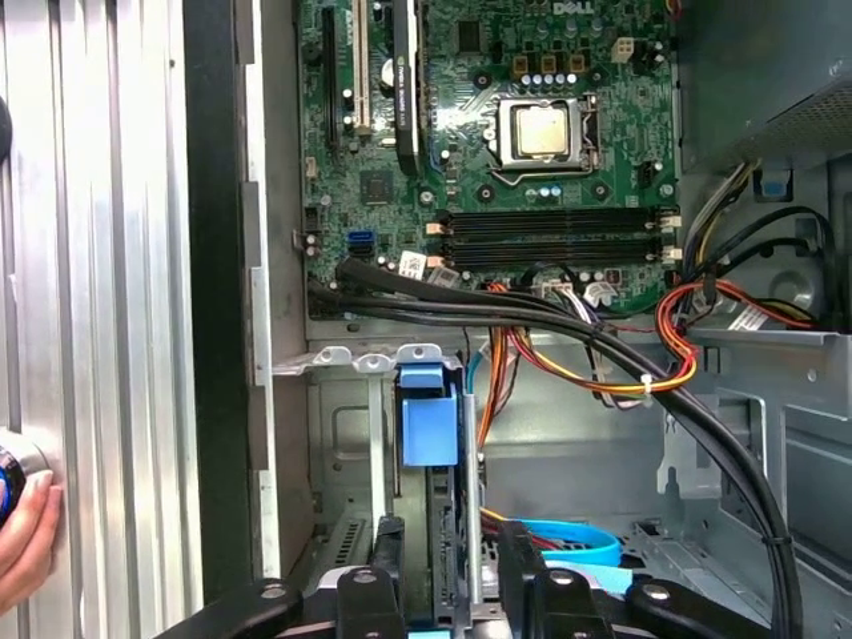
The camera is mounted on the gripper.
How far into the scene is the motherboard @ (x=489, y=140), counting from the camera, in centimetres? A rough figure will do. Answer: That's 34 cm.
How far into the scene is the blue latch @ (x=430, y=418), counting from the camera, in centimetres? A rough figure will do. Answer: That's 20 cm.
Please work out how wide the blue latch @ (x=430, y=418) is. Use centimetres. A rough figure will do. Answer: Roughly 2 cm.
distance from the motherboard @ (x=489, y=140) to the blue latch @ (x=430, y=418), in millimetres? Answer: Roughly 211 mm in a straight line.
